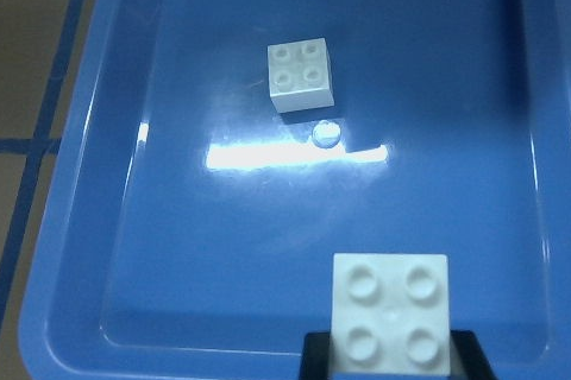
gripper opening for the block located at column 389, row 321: 31mm
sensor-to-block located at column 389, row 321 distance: 147mm
